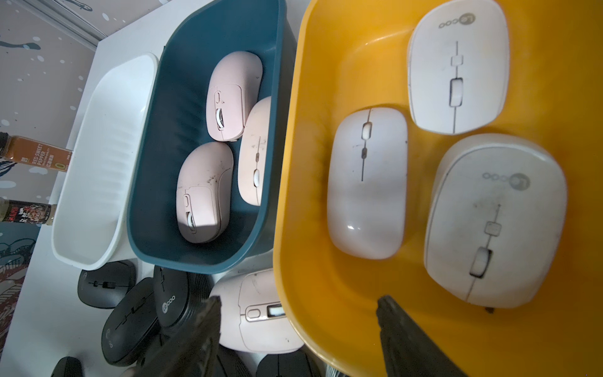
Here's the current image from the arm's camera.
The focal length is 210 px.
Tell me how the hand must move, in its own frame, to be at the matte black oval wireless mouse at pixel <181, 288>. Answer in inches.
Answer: 4.7 in left, 3.6 in down and 3.2 in forward
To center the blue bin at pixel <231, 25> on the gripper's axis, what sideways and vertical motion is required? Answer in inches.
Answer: 3.0 in left and 5.1 in up
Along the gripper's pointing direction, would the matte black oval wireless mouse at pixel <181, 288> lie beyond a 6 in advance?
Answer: no
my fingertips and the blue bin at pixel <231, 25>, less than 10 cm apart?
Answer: no
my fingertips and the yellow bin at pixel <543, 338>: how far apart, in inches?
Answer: approx. 5.1 in
